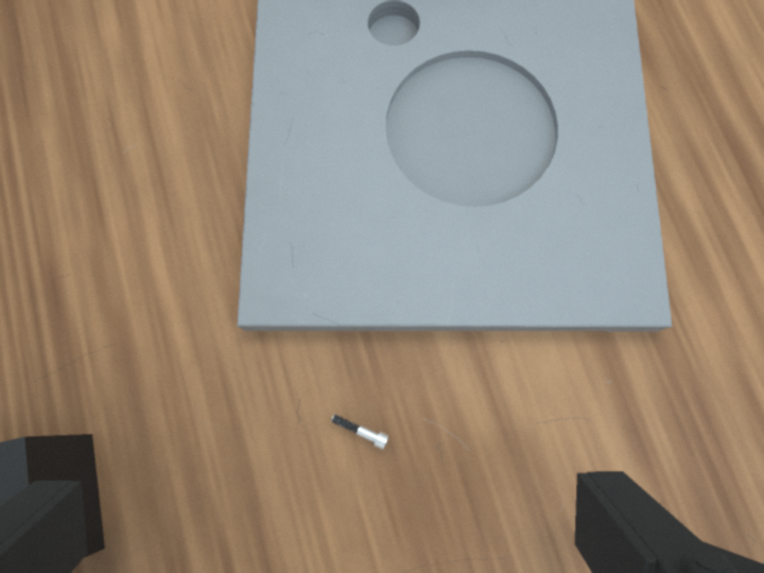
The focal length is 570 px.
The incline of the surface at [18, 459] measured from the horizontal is 0°.
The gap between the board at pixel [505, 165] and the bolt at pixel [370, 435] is 0.024 m.
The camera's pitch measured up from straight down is 13°.
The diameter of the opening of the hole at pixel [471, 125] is 0.054 m.
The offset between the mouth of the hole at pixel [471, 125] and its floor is 0.003 m.
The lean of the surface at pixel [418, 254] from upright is 90°.
